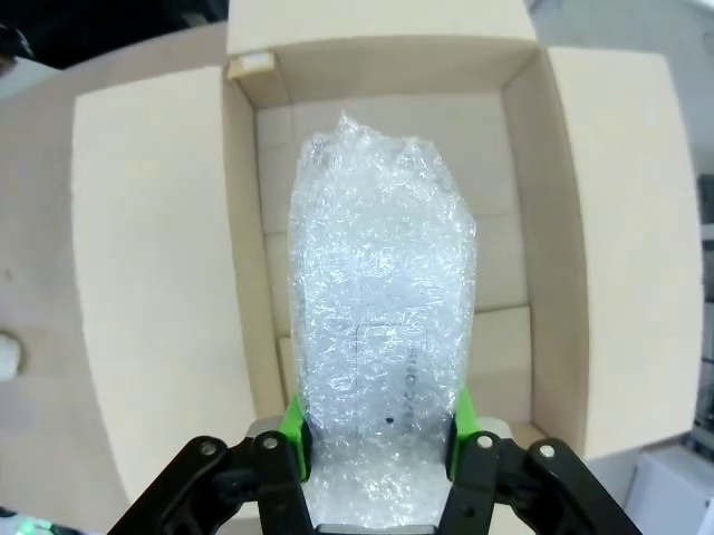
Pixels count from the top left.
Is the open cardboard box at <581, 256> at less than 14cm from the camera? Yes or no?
no
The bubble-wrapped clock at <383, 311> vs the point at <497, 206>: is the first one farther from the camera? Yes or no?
no
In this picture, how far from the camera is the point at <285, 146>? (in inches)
The depth is 14.2in.
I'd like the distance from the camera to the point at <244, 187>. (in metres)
I'd estimate 0.308m.
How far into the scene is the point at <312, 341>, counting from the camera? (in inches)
Approximately 4.3in.
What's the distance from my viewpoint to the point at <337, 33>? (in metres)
Roughly 0.257m from the viewpoint.
